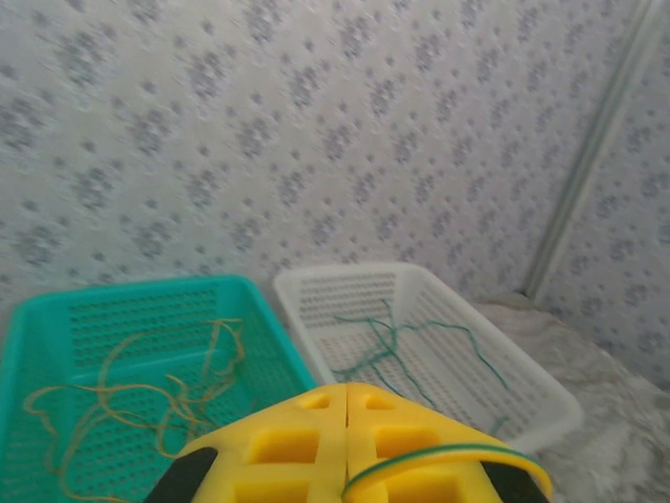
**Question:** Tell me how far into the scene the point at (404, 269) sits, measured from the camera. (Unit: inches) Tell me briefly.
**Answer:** The estimated depth of the point at (404, 269) from the camera is 26.7 inches.

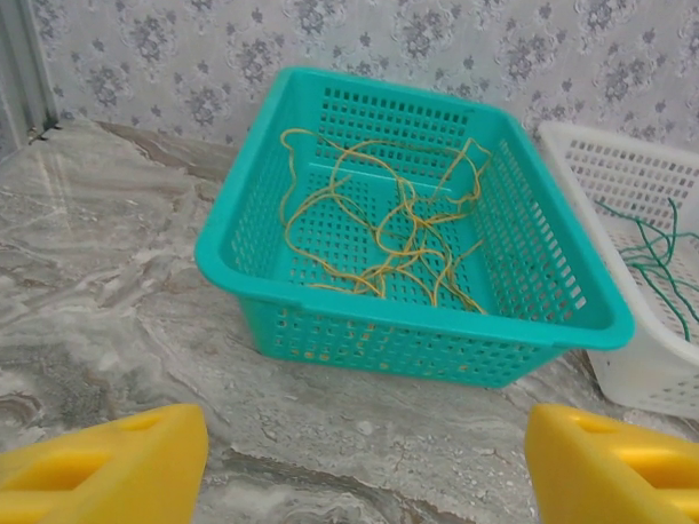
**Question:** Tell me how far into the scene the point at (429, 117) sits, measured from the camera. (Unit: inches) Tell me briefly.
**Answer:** The estimated depth of the point at (429, 117) from the camera is 20.0 inches.

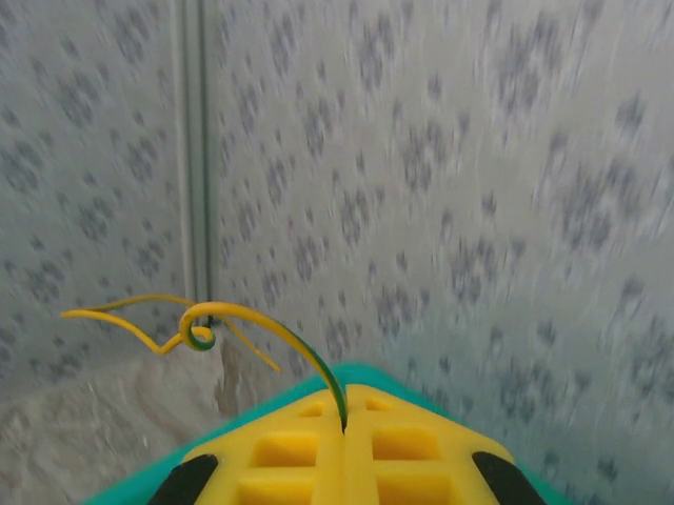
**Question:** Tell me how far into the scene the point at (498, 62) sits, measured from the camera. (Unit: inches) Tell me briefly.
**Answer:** The estimated depth of the point at (498, 62) from the camera is 9.4 inches.

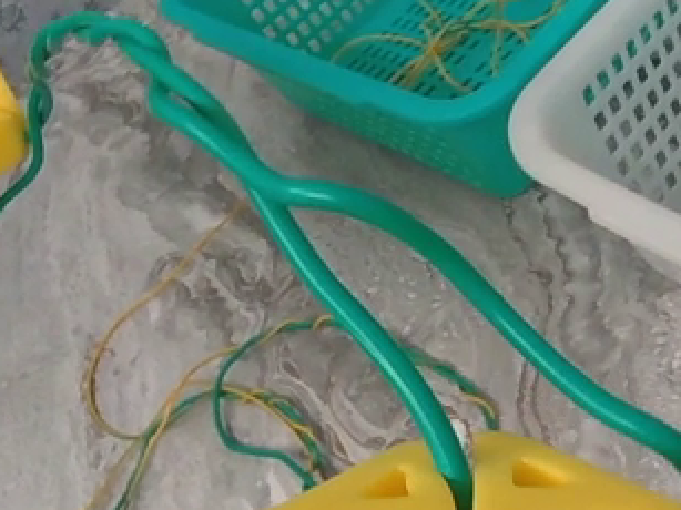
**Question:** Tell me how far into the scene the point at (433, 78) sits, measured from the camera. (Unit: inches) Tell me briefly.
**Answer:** The estimated depth of the point at (433, 78) from the camera is 20.8 inches.

